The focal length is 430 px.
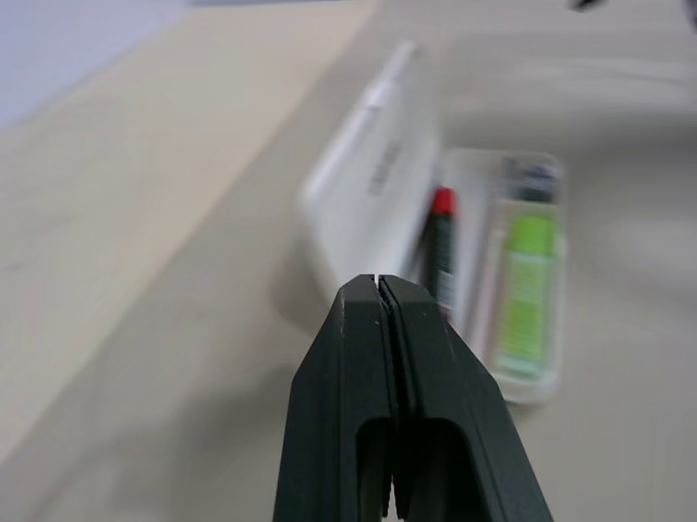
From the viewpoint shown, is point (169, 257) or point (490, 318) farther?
point (169, 257)

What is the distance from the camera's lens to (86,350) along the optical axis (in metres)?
0.264

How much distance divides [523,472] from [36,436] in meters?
0.262

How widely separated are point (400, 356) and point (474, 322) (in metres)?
0.171

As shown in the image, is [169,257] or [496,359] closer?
[496,359]

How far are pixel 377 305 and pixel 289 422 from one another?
0.083 feet

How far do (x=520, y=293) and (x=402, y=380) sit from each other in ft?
0.607

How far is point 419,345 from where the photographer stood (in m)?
0.067

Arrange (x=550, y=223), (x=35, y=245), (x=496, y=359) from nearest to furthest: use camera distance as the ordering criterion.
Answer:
(x=496, y=359) → (x=550, y=223) → (x=35, y=245)

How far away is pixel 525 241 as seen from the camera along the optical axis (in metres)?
0.252

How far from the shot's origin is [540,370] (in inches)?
7.70

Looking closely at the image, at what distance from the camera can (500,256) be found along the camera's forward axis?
25.3 centimetres

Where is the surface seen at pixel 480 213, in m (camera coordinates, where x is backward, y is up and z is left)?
(-0.282, 0.032, -0.087)

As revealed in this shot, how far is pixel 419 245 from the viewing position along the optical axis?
25.7cm

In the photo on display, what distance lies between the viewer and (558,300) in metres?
0.228

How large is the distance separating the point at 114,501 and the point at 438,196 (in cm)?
24.1

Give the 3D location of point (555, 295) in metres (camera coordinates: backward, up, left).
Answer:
(-0.229, -0.018, -0.112)

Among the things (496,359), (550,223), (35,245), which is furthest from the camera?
(35,245)

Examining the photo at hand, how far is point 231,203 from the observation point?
1.153 feet

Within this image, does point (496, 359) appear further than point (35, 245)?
No

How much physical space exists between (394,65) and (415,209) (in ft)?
0.263

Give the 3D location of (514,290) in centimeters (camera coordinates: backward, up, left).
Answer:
(-22.9, -1.6, -8.9)

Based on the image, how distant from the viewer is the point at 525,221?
0.262 m
